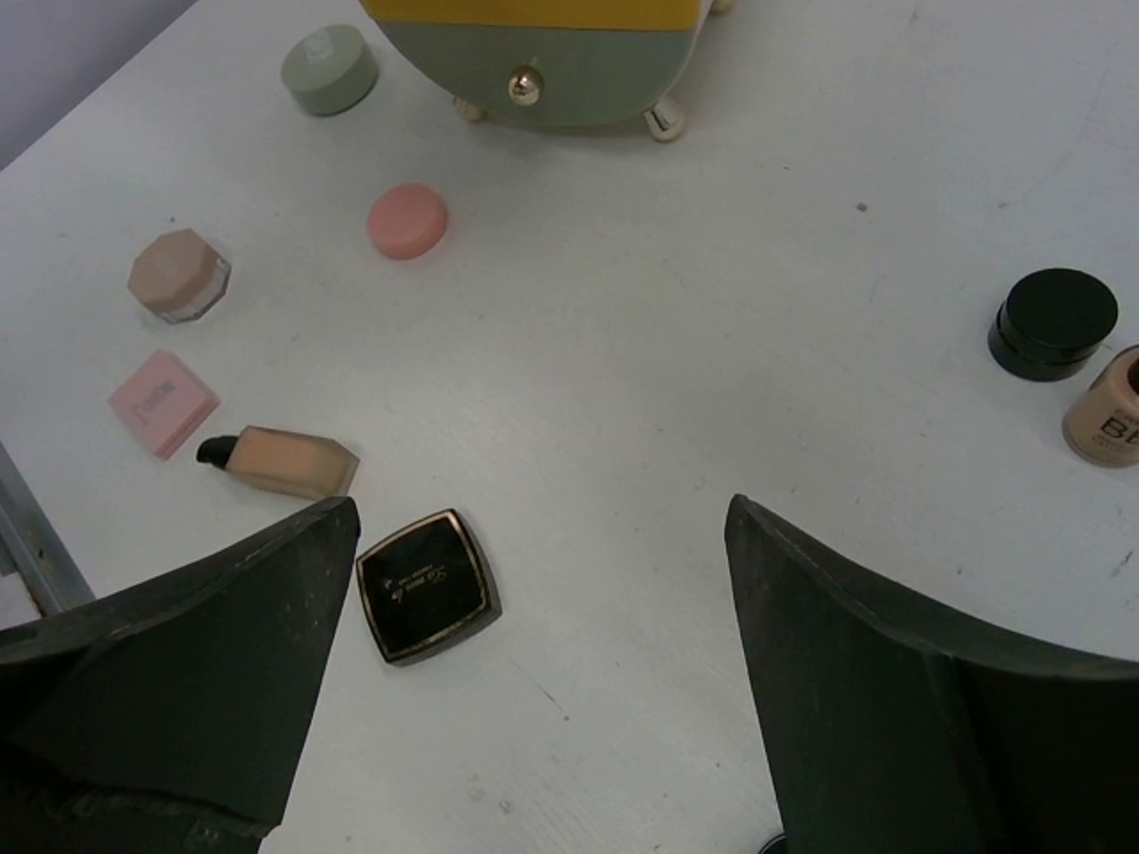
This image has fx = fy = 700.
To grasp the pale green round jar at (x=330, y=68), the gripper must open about 3 in.
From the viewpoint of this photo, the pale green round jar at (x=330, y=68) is 22 in away.
